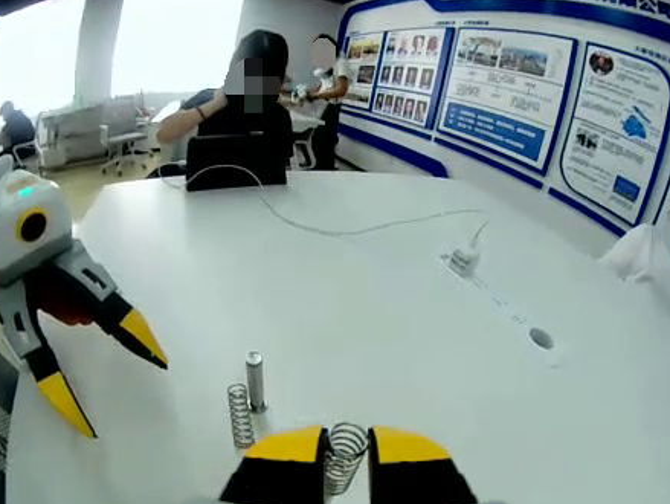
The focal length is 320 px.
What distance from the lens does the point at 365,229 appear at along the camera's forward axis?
22.11 inches

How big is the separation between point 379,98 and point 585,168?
253.5 centimetres

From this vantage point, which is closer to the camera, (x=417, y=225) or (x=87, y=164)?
(x=417, y=225)

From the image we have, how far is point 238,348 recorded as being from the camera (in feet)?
0.926

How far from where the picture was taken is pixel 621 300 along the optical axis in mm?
511

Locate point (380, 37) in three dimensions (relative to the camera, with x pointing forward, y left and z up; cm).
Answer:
(326.3, -52.0, 263.0)

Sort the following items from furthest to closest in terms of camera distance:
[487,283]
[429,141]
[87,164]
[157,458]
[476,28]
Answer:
[87,164] > [429,141] > [476,28] > [487,283] > [157,458]

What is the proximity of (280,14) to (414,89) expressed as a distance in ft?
8.142

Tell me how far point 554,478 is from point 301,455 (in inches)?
10.35

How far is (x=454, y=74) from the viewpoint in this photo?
7.927ft

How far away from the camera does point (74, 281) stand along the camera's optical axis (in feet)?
0.602

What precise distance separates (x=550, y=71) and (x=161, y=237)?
7.983 feet

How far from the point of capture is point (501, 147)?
7.037 ft

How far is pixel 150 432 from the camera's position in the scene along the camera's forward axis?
7.27 inches

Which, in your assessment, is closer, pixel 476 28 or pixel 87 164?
pixel 476 28

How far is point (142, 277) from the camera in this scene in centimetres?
35.1

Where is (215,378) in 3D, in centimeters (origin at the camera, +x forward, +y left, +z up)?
(24.7, 10.3, -10.6)

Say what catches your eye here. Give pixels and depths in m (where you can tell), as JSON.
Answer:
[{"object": "white table", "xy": [588, 465], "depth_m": 0.183}, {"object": "spring", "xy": [344, 454]}]
